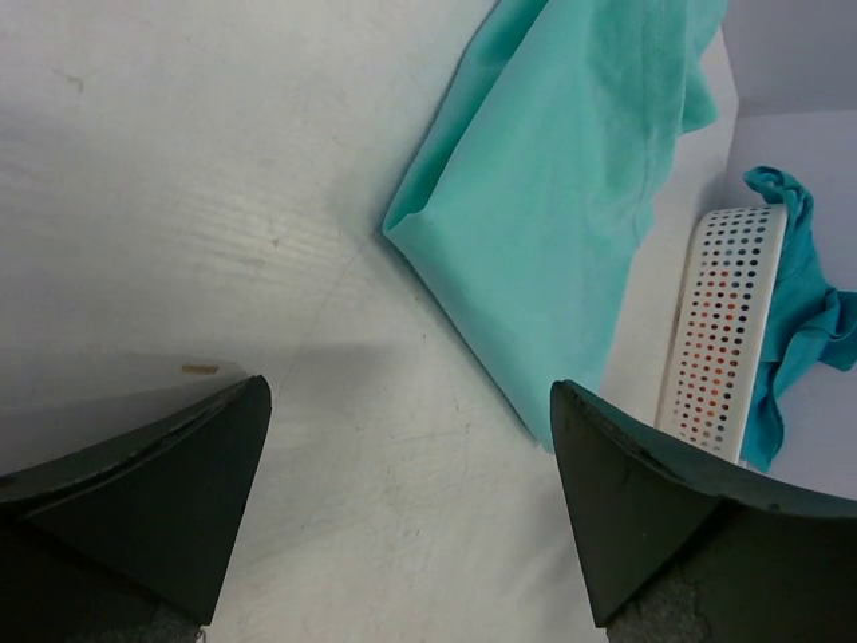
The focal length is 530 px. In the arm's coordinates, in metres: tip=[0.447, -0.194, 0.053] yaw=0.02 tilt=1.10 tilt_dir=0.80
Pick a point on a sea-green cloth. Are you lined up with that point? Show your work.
Sea-green cloth: pixel (518, 215)
Spot straight below the gripper: (321, 367)
Error right in the image ~ 0.082 m
Error up in the image ~ 0.048 m
Image right, in the arm's axes = (cos(yaw), sin(yaw)) = (cos(0.02), sin(0.02)) = (1.000, 0.020)
Image up, in the arm's axes = (-sin(yaw), cos(yaw)) = (-0.020, 1.000)
Move = error right * image right + error up * image up = 0.082 * (1.000, 0.020) + 0.048 * (-0.020, 1.000) = (0.081, 0.050) m
Target = tip + move = (0.447, -0.194) + (0.081, 0.050) = (0.528, -0.144) m
Length of the move = sqrt(0.081**2 + 0.050**2) = 0.095 m
Lined up (within 0.02 m)? 0.095 >= 0.02, so no
